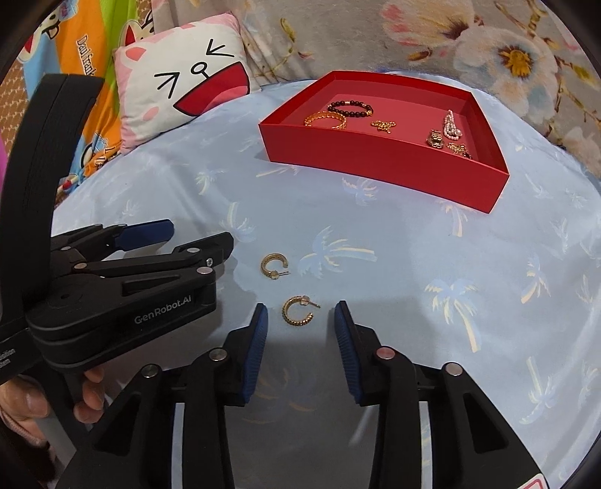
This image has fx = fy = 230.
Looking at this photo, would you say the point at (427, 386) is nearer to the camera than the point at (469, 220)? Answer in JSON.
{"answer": true}
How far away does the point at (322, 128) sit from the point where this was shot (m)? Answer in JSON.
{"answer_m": 0.183}
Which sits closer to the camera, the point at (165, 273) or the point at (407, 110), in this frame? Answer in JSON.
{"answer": "point at (165, 273)"}
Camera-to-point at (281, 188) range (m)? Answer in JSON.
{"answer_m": 0.210}
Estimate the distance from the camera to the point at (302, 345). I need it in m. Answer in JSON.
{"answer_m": 0.118}
